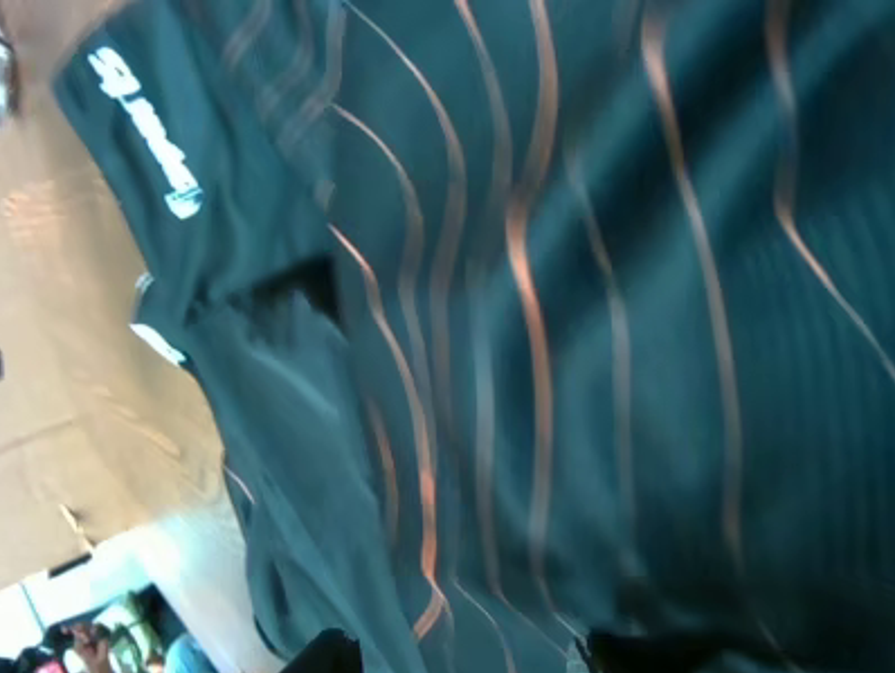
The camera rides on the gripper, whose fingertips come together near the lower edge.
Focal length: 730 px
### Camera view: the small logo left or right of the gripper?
left

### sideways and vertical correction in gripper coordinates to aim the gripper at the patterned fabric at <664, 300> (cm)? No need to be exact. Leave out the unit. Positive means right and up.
[2, 5]

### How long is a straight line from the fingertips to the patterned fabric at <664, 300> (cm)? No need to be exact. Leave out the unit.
5

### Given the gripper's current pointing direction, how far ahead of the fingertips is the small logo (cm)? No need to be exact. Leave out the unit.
17

